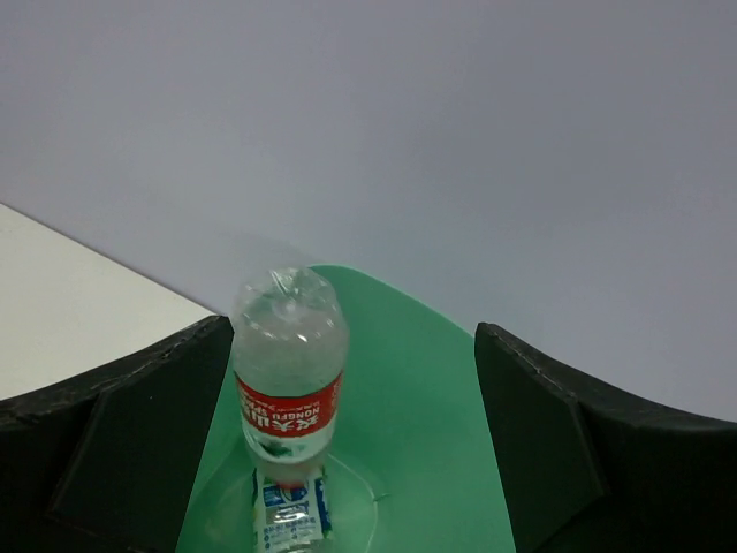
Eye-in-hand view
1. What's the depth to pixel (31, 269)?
Roughly 48cm
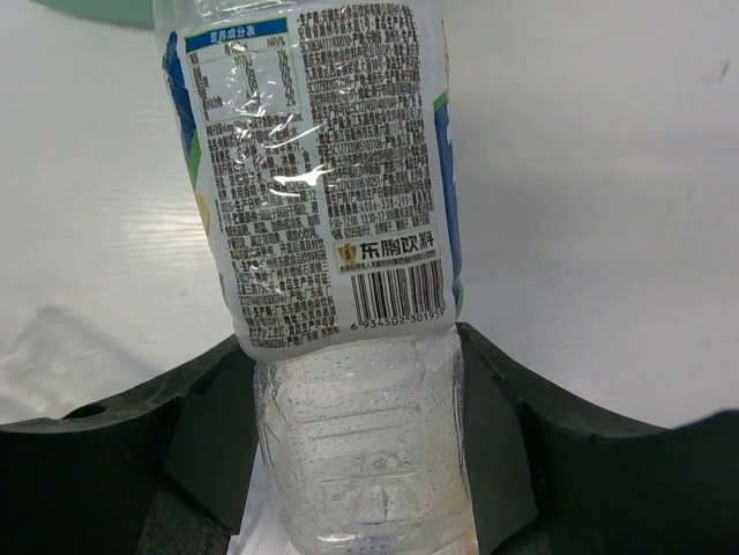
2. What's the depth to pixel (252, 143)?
Roughly 10cm
